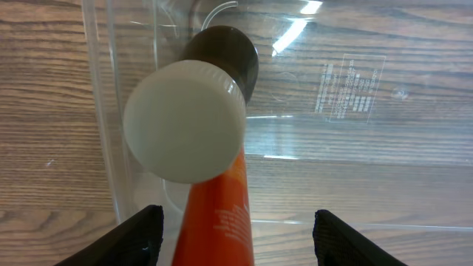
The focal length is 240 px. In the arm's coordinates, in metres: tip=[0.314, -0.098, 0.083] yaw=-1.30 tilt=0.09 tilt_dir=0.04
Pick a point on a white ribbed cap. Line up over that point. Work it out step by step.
White ribbed cap: pixel (185, 121)
Going straight down, the gripper lands at: (233, 134)
Error right in the picture ≈ -0.013 m
Error up in the picture ≈ 0.048 m
Picture right, in the arm's axes = (cos(yaw), sin(yaw)) = (cos(-1.30), sin(-1.30)) = (0.267, -0.964)
Picture up, in the arm's axes = (-sin(yaw), cos(yaw)) = (0.964, 0.267)
Move = error right × picture right + error up × picture up = -0.013 × (0.267, -0.964) + 0.048 × (0.964, 0.267) = (0.043, 0.025) m
Target = tip + move = (0.314, -0.098) + (0.043, 0.025) = (0.357, -0.073) m
Length of the move = √(0.043² + 0.025²) = 0.050 m
Lined up before moving (within 0.02 m)? 0.050 ≥ 0.02, so no
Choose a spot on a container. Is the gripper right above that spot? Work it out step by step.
Container: pixel (358, 139)
Going straight down, the gripper lands at: (233, 134)
Error right in the picture ≈ 0.095 m
Error up in the picture ≈ -0.004 m
Picture right, in the arm's axes = (cos(yaw), sin(yaw)) = (cos(-1.30), sin(-1.30)) = (0.267, -0.964)
Picture up, in the arm's axes = (-sin(yaw), cos(yaw)) = (0.964, 0.267)
Move = error right × picture right + error up × picture up = 0.095 × (0.267, -0.964) + (-0.004) × (0.964, 0.267) = (0.022, -0.093) m
Target = tip + move = (0.314, -0.098) + (0.022, -0.093) = (0.336, -0.191) m
Length of the move = √(0.022² + (-0.093)²) = 0.096 m
Lined up (within 0.02 m)? 0.096 ≥ 0.02, so no
